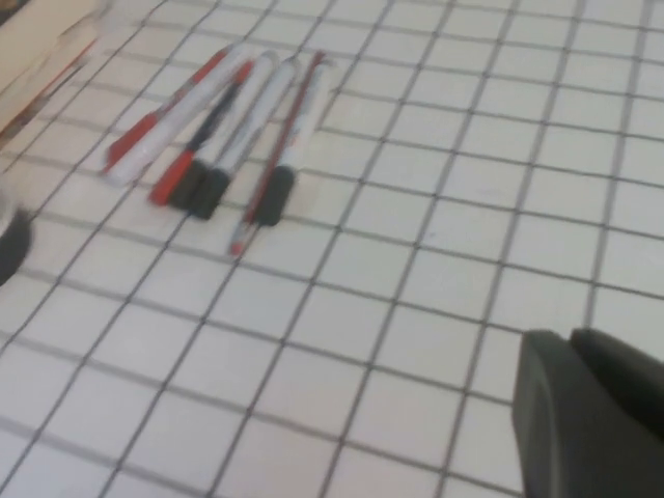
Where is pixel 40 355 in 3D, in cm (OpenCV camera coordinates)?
(-15.1, 5.3, 33.9)

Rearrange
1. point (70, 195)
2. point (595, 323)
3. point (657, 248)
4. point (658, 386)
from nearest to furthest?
1. point (658, 386)
2. point (595, 323)
3. point (657, 248)
4. point (70, 195)

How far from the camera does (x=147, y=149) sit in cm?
42.0

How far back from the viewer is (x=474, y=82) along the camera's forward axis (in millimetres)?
445

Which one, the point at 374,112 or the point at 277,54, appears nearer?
the point at 374,112

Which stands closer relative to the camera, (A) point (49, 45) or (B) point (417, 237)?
(B) point (417, 237)

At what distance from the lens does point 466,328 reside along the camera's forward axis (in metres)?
0.322

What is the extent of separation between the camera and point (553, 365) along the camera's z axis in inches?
3.82

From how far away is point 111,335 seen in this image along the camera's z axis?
13.46 inches

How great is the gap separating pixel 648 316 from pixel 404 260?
126 mm

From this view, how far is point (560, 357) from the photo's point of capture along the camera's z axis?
0.100 meters

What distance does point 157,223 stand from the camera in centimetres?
39.1

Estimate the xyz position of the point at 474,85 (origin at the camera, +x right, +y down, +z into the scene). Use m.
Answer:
(0.106, -0.120, 0.442)

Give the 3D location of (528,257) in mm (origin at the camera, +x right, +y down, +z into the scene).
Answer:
(113, 1, 347)

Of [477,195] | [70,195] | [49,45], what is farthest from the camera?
[49,45]

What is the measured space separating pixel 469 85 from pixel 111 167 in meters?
0.251

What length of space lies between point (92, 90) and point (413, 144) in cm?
25.2

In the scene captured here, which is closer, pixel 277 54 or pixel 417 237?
pixel 417 237

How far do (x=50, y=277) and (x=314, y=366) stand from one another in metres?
0.172

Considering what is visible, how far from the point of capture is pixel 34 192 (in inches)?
16.51

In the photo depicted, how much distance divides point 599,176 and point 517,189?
49 mm

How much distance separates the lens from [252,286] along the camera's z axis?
0.353m

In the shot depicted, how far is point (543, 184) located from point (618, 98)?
0.097m
